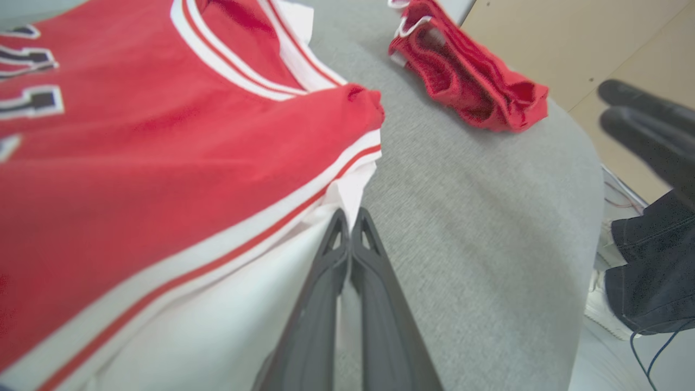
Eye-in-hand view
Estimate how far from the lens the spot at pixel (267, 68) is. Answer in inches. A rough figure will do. About 7 inches
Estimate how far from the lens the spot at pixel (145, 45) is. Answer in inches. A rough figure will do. About 6 inches
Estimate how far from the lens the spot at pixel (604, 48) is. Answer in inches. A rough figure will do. About 42 inches
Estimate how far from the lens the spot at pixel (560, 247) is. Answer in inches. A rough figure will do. About 8 inches
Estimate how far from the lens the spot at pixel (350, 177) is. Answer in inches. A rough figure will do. About 5 inches
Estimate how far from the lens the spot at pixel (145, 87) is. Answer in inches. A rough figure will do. About 5 inches
